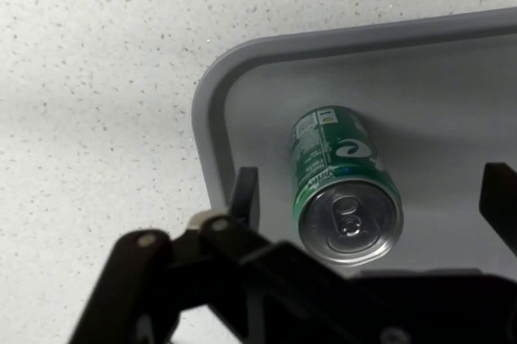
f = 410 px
Query: To centre the grey tray @ (x=474, y=89), which direction would be counterproductive to pan, right or left?
Result: left
Query: Stitching this image onto the right end of a panorama, would the grey tray @ (x=474, y=89) sit nearer the stitch line than the far edge?
Result: no
